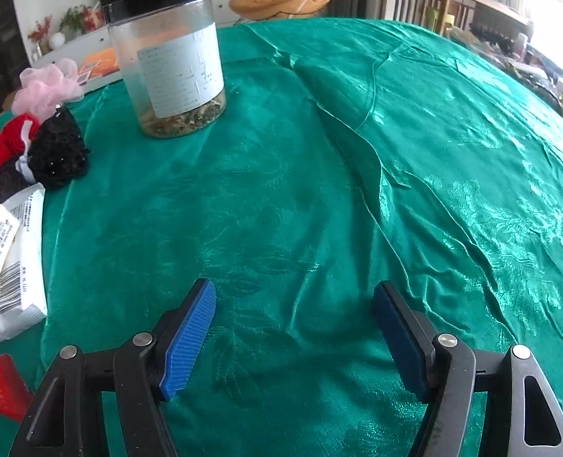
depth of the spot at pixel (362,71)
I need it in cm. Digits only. 26.2
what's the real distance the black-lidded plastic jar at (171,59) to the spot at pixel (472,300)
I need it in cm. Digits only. 22.9
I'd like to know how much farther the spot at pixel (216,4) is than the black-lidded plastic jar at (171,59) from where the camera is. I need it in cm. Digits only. 175.2
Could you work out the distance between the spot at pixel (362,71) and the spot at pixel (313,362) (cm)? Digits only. 29.0
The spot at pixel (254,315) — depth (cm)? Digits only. 11.7
